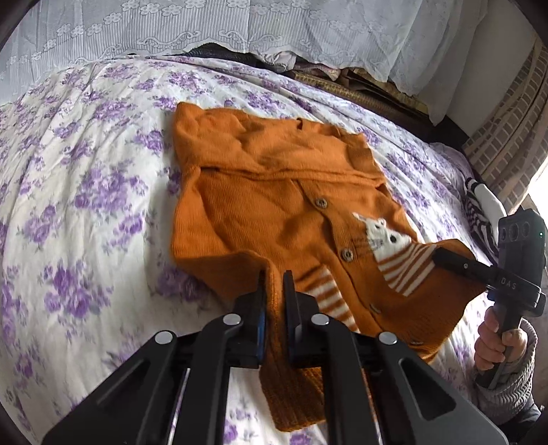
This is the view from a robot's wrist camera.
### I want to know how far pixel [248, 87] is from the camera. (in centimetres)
35.9 centimetres

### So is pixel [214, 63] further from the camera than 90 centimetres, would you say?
No

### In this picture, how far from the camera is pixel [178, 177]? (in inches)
8.0 inches

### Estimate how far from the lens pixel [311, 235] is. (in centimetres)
20.3 centimetres

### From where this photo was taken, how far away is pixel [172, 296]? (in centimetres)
13.8 centimetres

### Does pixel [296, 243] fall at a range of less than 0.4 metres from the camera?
Yes

